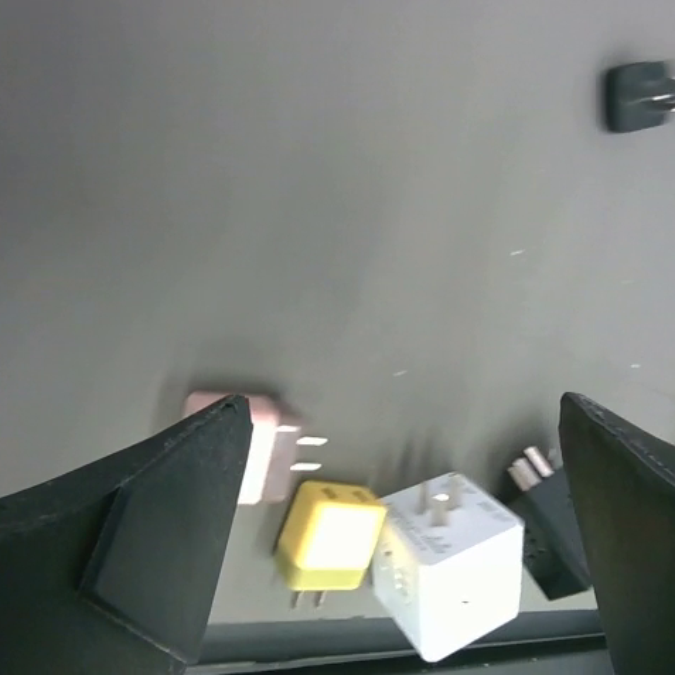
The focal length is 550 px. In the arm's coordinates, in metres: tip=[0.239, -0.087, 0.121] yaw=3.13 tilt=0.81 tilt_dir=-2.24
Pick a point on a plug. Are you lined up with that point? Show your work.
Plug: at (446, 561)
Where the gripper would land if lowered vertically: (267, 324)
Error right in the picture ≈ 0.057 m
Error up in the picture ≈ -0.107 m
Picture right, in the arm's axes = (cos(yaw), sin(yaw)) = (cos(3.13), sin(3.13)) = (-1.000, 0.012)
Picture up, in the arm's axes = (-sin(yaw), cos(yaw)) = (-0.012, -1.000)
Move = error right × picture right + error up × picture up = 0.057 × (-1.000, 0.012) + (-0.107) × (-0.012, -1.000) = (-0.056, 0.108) m
New position = tip + move = (0.239, -0.087) + (-0.056, 0.108) = (0.183, 0.021) m
Distance to move = √((-0.056)² + 0.108²) = 0.122 m
Lined up (within 0.02 m)? 0.122 ≥ 0.02, so no
